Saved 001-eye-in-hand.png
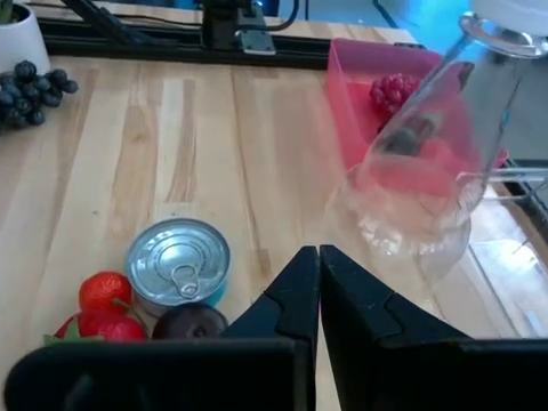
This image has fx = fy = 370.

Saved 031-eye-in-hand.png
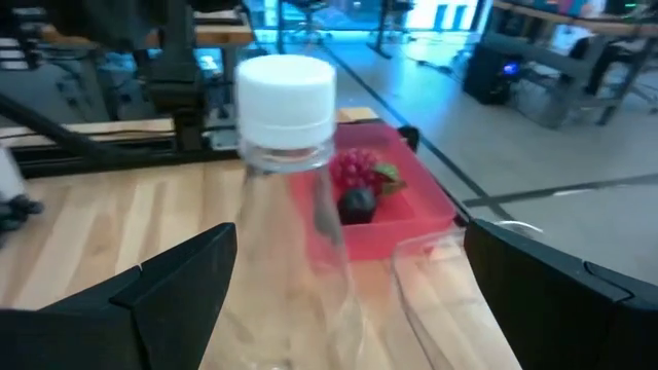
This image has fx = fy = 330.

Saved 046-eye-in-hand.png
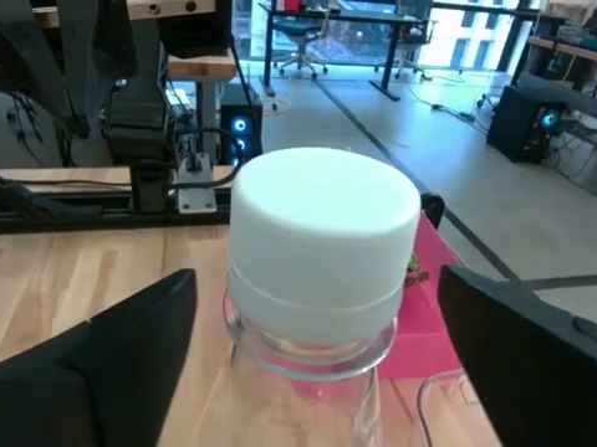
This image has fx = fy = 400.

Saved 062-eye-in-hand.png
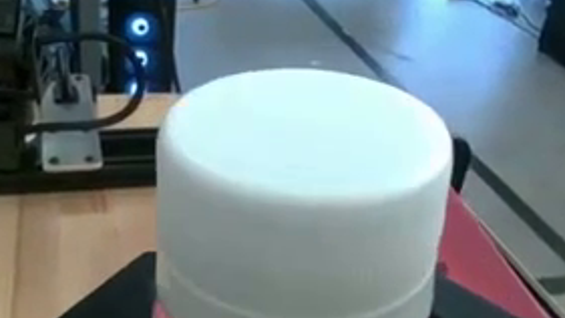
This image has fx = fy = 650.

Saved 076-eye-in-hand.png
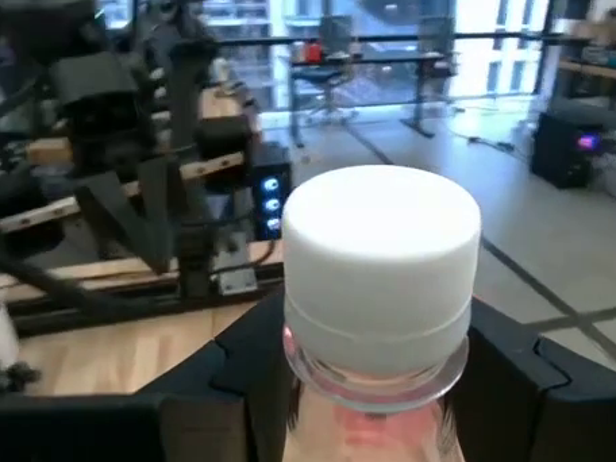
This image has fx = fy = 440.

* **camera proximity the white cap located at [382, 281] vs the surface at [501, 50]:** the white cap located at [382, 281]
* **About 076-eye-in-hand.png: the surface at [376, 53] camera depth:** 179 inches
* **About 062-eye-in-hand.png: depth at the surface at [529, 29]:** 155 inches
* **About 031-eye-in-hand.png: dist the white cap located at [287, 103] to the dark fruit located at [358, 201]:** 14 inches
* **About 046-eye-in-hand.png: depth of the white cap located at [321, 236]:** 2 inches
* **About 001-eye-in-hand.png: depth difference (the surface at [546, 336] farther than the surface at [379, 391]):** 12 inches
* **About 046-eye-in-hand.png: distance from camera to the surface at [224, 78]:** 55 inches
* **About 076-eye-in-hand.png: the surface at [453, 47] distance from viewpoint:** 185 inches
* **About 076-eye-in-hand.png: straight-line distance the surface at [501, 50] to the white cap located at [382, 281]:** 220 inches
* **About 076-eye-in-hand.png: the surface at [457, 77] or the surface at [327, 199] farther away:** the surface at [457, 77]
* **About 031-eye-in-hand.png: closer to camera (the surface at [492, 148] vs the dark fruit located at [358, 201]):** the dark fruit located at [358, 201]
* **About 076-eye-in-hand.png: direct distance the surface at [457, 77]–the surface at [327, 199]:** 212 inches
